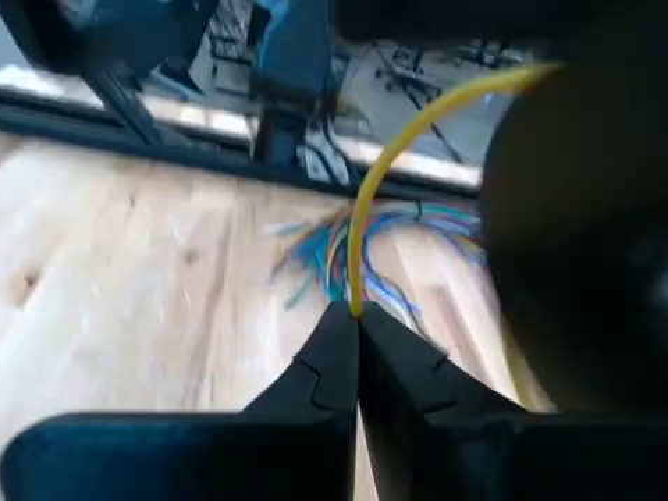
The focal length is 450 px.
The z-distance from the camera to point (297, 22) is 411mm.
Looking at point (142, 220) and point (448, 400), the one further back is point (142, 220).
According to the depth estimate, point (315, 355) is 75mm from the camera.
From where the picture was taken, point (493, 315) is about 428mm away.
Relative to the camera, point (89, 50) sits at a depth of 76mm.
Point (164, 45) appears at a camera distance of 83mm.
